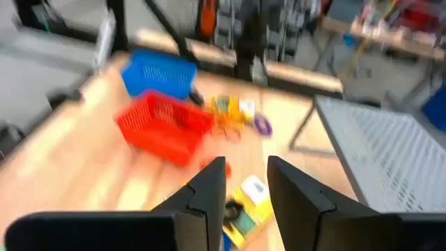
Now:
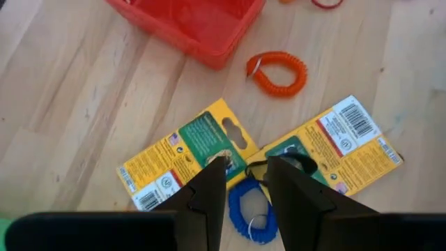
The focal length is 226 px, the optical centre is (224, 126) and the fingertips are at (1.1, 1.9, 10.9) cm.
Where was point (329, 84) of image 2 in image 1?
[242, 171]
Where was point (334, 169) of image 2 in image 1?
[253, 212]
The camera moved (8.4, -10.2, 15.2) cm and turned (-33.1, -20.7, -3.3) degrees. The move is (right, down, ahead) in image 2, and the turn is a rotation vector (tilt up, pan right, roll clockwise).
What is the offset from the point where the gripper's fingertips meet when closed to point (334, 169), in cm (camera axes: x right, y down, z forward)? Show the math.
In image 1: (253, 212)
Lens distortion: small
Corrected for the turn = (253, 212) rotated by (33.1, 20.7, 3.3) degrees = (341, 82)
Parallax in y = 82 - 169 = -87 px
Pixels from centre = 82 - 126 = -44 px
Depth = (focal length * move down - pixels from centre * move ahead) / parallax = (226 * (-10.2) - (-44) * 15.2) / (-87) = (-2305.2 - (-668.8)) / (-87) = -1636.4 / (-87) = 18.8 cm
Right of the camera = (x - centre x) * depth / focal length = (334 - 224) * 18.8 / 226 = 9.2 cm
Down from the camera = (y - centre y) * depth / focal length = (169 - 126) * 18.8 / 226 = 3.6 cm
Offset = (right, down, depth) - fingertips = (9.2, 3.6, 18.8) - (1.1, 1.9, 10.9) = (8.1, 1.7, 7.9) cm
If I closed now, would that point be between the fingertips? no
